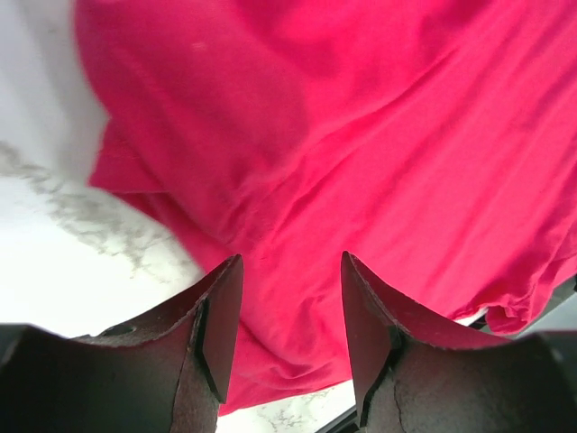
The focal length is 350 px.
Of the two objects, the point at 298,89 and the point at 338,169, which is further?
the point at 338,169

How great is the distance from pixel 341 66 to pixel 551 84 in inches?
7.21

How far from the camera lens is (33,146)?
126 mm

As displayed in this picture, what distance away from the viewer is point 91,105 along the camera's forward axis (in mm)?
127

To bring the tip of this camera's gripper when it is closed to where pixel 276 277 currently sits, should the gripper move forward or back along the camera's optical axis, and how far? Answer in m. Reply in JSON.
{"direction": "forward", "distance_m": 0.062}

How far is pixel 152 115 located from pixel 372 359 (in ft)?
0.348

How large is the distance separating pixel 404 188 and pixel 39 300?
20.7 cm

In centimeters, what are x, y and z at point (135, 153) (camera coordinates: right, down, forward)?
(-5.8, -2.4, 13.0)

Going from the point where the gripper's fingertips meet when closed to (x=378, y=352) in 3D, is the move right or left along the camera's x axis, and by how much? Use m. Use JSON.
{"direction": "right", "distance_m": 0.021}

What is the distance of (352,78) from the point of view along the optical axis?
16.3cm

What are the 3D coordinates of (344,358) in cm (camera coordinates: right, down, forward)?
(4.4, 12.0, 30.0)

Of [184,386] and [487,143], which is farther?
[487,143]

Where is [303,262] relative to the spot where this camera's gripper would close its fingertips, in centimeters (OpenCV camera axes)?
(0.8, 0.9, 7.0)

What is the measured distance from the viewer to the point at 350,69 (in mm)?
161

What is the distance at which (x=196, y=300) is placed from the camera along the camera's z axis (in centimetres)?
9.4

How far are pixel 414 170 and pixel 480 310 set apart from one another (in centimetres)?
28.9

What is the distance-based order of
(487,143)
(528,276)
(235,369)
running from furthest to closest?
(528,276)
(487,143)
(235,369)

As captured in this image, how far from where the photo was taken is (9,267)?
14.4cm

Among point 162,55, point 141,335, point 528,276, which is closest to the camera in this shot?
point 141,335

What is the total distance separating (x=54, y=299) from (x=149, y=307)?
4.4 centimetres

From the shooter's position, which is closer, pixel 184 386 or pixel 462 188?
pixel 184 386

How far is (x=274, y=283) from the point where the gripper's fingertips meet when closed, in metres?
0.067

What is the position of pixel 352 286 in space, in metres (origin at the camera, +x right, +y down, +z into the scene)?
(0.019, 0.023, 0.118)

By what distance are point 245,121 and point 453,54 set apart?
130 mm

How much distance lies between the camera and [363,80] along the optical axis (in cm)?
16.6

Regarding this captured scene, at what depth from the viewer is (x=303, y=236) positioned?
0.677 feet

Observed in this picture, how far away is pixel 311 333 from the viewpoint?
253mm
